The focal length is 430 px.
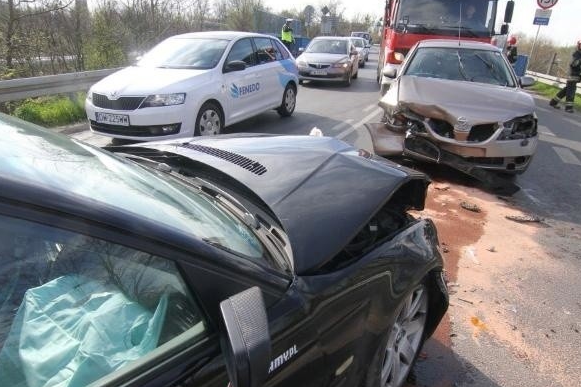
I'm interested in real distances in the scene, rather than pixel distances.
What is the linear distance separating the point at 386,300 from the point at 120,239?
1287 millimetres

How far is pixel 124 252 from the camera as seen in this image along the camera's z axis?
44.4 inches

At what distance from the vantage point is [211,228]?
1.47m

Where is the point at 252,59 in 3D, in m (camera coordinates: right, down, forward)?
(-0.70, -2.42, 8.00)

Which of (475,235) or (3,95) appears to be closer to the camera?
(475,235)

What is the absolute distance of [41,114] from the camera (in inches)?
315

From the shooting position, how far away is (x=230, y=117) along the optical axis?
7259 mm

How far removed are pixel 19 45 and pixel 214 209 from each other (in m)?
10.3

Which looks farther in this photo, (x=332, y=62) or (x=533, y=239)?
(x=332, y=62)

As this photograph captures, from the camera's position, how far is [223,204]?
5.95 feet

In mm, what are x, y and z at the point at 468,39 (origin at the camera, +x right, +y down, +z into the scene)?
(4284, -3697, 10744)

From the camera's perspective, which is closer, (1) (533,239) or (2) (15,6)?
(1) (533,239)

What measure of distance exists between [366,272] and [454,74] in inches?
230

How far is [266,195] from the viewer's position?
1.94 m

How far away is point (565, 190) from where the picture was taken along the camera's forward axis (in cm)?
617

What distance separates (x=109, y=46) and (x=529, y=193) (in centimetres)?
1096

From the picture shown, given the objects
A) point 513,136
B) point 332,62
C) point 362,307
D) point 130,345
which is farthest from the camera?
point 332,62

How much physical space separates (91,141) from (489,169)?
18.9ft

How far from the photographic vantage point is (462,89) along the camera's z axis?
6.00 metres

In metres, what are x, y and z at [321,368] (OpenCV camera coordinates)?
(0.12, 0.66, 1.61)

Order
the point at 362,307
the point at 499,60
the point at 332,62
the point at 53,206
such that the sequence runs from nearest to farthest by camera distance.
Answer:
the point at 53,206 → the point at 362,307 → the point at 499,60 → the point at 332,62

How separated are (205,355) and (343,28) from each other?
63026 millimetres

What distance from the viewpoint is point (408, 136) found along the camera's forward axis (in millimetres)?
5700
